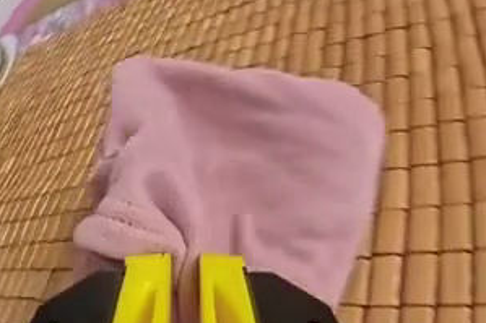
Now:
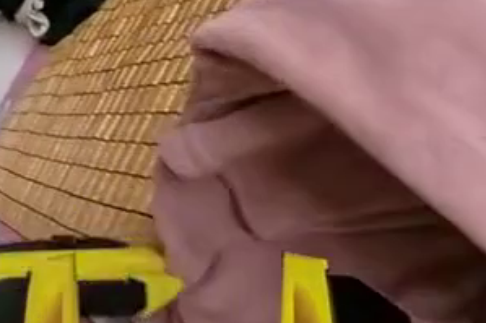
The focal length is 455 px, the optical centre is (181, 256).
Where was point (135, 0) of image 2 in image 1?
out of view
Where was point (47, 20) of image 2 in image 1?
out of view
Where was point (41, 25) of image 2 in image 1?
out of view
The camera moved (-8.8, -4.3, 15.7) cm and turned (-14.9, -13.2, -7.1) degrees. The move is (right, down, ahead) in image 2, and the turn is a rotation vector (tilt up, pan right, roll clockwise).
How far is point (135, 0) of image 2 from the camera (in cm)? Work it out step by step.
Same point in image 1: out of view, so can't triangulate
Depth ≈ 74.3 cm
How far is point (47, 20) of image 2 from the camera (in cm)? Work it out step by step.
Same point in image 1: out of view, so can't triangulate
Depth ≈ 91.6 cm
